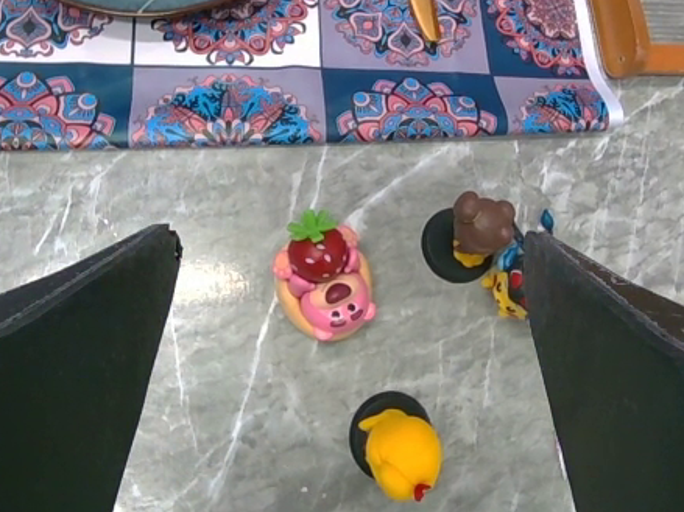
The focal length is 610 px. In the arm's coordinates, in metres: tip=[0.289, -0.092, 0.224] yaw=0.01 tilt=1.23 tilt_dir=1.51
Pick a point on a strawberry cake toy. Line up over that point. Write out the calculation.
Strawberry cake toy: at (321, 268)
Spot straight below the gripper: (283, 323)
Gap right in the picture: about 0.014 m
Gap up in the picture: about 0.023 m
Picture right, in the arm's axes = (cos(yaw), sin(yaw)) = (cos(0.01), sin(0.01)) = (1.000, 0.010)
Picture up, in the arm's axes = (-sin(yaw), cos(yaw)) = (-0.010, 1.000)
Move = gap right * picture right + gap up * picture up = 0.014 * (1.000, 0.010) + 0.023 * (-0.010, 1.000) = (0.014, 0.023) m
Goal = tip + move = (0.289, -0.092) + (0.014, 0.023) = (0.303, -0.069) m
Length of the move = sqrt(0.014^2 + 0.023^2) = 0.027 m
Already lined up (within 0.02 m)? 0.027 >= 0.02, so no
